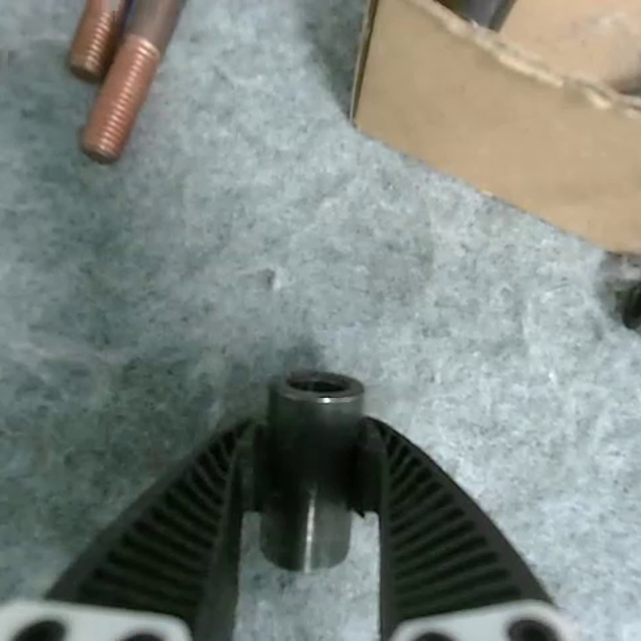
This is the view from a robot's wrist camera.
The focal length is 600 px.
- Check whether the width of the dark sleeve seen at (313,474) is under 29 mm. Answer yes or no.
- yes
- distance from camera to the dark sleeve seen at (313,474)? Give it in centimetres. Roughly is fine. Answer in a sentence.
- The estimated depth of the dark sleeve seen at (313,474) from the camera is 11 cm.
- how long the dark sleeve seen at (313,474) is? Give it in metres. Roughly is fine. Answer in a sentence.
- Taking its longest dimension, the dark sleeve seen at (313,474) measures about 0.04 m.
